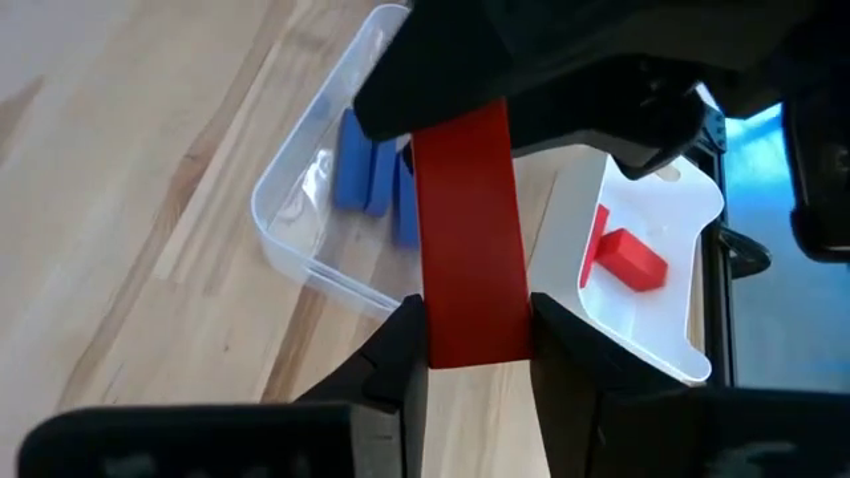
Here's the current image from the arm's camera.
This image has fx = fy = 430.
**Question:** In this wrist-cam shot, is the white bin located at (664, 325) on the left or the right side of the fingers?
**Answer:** Right

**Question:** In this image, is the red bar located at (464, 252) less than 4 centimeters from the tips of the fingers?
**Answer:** Yes

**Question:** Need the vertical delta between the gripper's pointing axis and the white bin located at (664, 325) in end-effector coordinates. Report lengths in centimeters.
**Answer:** 15.0 centimeters down

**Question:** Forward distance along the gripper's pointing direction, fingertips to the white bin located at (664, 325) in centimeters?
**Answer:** 23.5 centimeters

